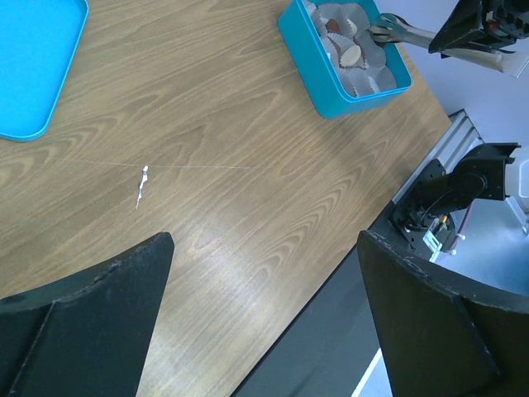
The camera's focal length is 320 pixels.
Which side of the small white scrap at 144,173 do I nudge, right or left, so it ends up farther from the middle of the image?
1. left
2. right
2. right
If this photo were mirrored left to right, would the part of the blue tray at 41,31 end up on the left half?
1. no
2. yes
1. no
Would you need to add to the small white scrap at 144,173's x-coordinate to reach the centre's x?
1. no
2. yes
2. yes
